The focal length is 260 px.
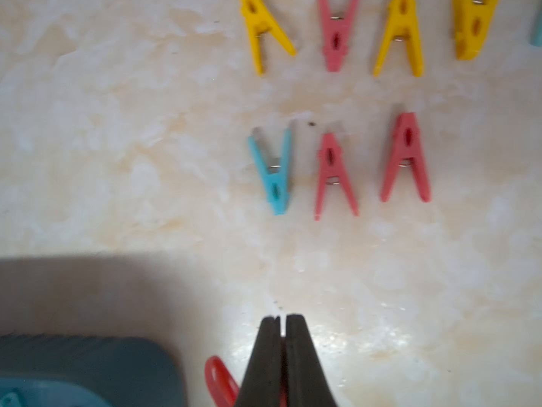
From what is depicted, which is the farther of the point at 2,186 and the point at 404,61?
the point at 2,186

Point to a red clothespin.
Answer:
(219,385)

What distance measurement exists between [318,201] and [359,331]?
94 millimetres

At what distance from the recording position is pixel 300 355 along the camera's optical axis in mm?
74

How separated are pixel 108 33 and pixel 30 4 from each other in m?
0.075

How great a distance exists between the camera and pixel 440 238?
0.567 ft

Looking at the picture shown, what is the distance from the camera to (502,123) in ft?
0.529

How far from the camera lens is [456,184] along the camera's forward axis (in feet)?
0.553

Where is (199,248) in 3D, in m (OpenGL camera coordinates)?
(-0.055, -0.032, -0.201)

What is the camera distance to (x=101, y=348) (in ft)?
0.635

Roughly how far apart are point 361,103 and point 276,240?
0.358ft

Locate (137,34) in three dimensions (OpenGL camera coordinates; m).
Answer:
(-0.104, 0.123, -0.197)

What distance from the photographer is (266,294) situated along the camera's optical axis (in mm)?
195

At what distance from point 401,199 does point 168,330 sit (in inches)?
7.89

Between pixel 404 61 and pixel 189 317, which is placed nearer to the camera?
pixel 404 61

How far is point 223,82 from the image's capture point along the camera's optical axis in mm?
189

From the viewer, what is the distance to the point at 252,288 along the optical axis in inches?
7.74
